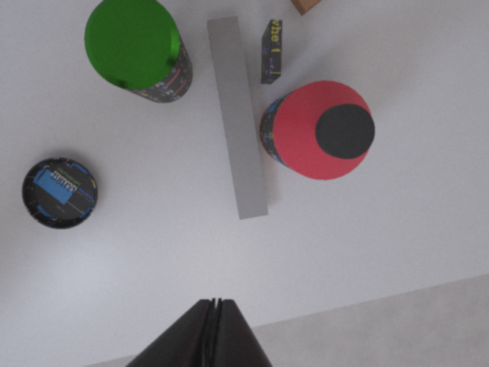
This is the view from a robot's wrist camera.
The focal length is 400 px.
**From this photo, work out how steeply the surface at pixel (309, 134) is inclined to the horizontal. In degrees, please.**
58 degrees

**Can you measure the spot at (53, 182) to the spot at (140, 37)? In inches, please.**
7.6 inches

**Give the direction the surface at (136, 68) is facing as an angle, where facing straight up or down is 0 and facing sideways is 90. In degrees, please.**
0 degrees

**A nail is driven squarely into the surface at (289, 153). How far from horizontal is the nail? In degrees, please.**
32 degrees

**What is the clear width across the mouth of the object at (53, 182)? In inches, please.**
2.4 inches

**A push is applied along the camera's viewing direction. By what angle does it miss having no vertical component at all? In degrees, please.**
81 degrees

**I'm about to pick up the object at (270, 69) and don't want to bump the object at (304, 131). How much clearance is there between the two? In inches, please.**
0.6 inches

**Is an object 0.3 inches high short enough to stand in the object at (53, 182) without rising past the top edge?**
Yes

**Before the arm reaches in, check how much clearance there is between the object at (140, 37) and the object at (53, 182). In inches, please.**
3.1 inches

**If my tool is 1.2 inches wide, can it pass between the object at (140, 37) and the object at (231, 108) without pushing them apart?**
No

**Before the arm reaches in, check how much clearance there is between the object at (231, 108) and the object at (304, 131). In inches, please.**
0.2 inches

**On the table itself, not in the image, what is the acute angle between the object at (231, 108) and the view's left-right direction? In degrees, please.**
81 degrees

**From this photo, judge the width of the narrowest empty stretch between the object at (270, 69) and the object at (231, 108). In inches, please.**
0.5 inches

